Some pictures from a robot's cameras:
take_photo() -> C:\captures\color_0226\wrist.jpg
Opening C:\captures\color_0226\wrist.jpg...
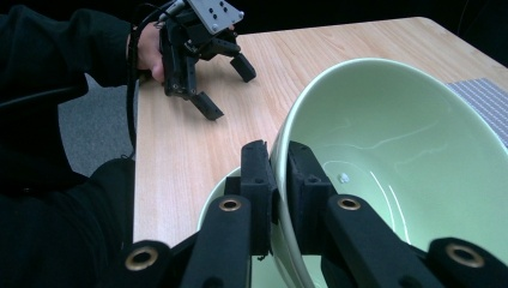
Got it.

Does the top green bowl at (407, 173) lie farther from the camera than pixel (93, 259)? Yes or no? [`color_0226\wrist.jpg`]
No.

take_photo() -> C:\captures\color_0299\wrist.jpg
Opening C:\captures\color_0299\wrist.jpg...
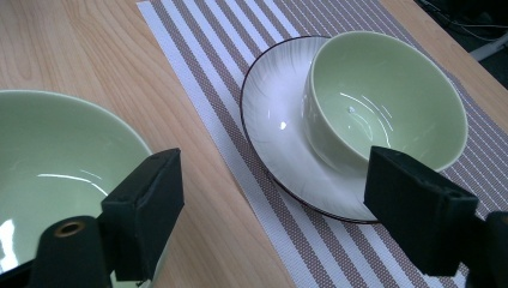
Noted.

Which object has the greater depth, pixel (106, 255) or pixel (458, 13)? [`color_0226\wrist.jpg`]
Pixel (458, 13).

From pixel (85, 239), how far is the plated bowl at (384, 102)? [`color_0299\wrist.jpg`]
About 25.1 centimeters.

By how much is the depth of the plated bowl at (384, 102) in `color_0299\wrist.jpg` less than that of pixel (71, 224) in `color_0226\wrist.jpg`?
4.0 centimeters.

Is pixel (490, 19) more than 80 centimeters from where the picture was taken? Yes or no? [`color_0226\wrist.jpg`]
Yes.

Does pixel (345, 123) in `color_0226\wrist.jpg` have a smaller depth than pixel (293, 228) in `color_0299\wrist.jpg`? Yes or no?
Yes.

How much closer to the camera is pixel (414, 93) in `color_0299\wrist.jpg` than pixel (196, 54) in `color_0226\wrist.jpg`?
9.8 centimeters.

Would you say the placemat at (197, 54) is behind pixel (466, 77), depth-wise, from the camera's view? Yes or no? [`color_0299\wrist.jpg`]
No.

